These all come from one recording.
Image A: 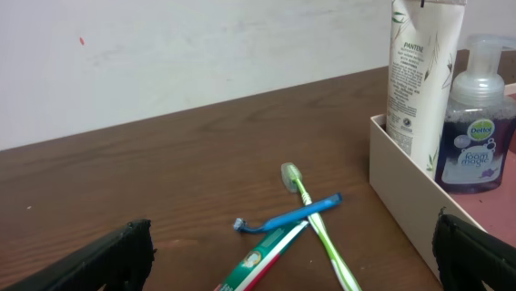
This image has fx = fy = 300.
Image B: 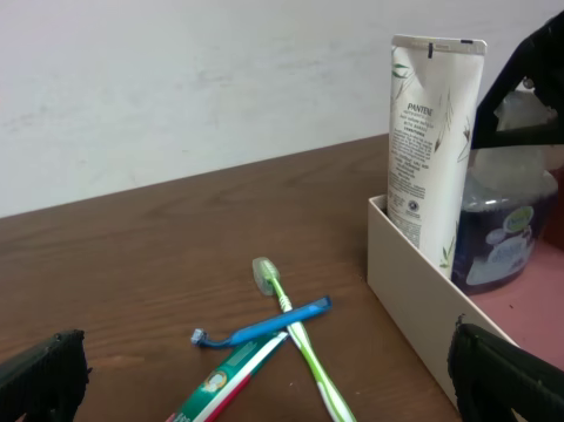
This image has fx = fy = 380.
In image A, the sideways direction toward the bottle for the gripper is right.
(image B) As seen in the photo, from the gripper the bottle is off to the right.
